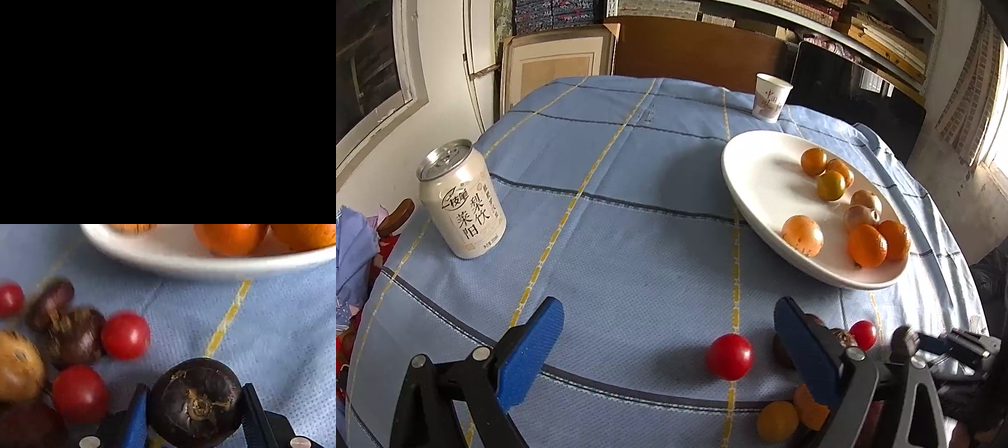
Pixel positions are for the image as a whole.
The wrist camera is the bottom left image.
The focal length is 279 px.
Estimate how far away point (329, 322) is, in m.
0.149
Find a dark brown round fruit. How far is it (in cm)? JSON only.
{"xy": [195, 404], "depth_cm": 10.6}
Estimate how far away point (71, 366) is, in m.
0.132
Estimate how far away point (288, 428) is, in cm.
8.5
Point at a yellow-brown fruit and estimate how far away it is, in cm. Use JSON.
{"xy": [9, 365], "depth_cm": 12.5}
